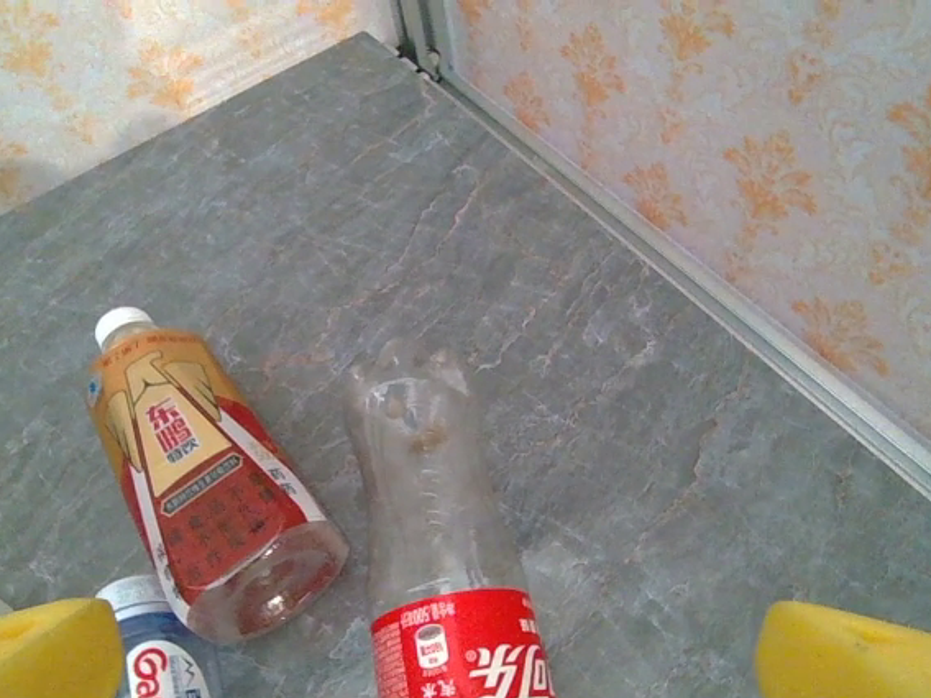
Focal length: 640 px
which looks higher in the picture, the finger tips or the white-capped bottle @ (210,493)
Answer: The white-capped bottle @ (210,493)
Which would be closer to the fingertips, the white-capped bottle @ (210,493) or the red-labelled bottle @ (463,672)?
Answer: The red-labelled bottle
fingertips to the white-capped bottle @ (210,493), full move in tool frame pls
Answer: 8.9 cm to the left; 7.4 cm down; 13.8 cm forward
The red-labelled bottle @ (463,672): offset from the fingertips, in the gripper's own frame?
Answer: 0.8 cm to the right; 9.9 cm down; 7.6 cm forward
